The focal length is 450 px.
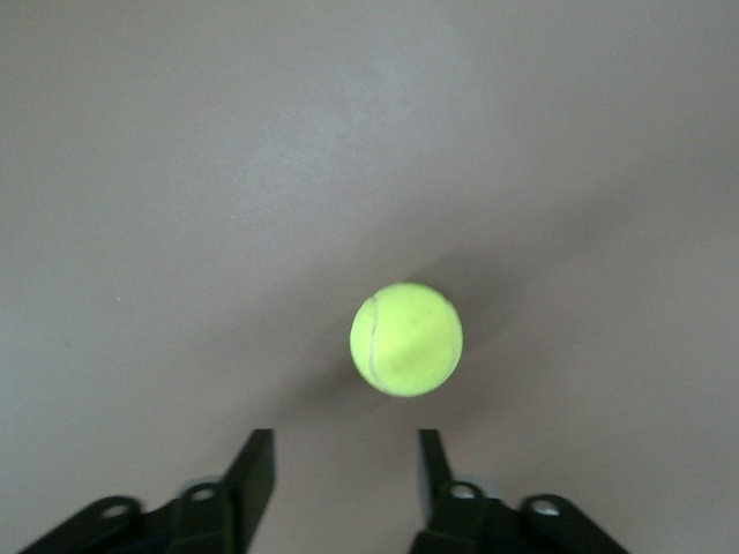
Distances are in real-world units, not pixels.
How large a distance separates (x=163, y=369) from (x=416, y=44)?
256 mm

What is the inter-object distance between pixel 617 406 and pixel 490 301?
11.5 cm

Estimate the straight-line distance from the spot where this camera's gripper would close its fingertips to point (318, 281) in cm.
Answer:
13.5

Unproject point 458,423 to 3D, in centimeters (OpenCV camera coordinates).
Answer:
(5.7, 9.4, 29.8)

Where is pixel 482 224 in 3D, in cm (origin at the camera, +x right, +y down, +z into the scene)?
(6.8, -3.6, 27.8)

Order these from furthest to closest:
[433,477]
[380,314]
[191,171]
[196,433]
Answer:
[196,433]
[191,171]
[380,314]
[433,477]

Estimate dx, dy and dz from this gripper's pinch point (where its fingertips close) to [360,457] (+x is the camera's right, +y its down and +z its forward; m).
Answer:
(0.002, 0.056, 0.136)

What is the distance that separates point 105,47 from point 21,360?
202 mm

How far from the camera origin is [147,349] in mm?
286

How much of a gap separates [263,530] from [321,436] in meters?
0.080

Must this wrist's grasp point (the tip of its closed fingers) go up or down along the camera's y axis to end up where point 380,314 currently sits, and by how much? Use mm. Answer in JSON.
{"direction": "up", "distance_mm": 44}

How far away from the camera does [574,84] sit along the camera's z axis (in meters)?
0.266

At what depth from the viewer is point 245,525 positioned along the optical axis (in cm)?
13.4

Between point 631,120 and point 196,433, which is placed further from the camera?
point 196,433

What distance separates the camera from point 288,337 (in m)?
0.287

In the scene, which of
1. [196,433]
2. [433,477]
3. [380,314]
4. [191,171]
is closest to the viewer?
[433,477]

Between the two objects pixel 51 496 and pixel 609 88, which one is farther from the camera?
pixel 51 496

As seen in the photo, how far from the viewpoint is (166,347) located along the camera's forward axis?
0.939 ft

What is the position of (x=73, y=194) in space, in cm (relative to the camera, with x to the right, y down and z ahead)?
(-18.3, -5.3, 27.0)

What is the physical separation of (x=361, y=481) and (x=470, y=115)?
0.247 meters

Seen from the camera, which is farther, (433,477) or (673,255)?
(673,255)

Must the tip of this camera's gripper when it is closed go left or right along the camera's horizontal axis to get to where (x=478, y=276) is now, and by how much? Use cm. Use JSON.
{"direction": "right", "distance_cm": 7.7}

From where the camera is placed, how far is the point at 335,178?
27.2cm

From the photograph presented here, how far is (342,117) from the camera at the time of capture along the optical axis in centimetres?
26.7

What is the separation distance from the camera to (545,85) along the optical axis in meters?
0.266

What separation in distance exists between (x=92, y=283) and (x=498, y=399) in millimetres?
271

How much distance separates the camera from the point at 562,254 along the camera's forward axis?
0.925 ft
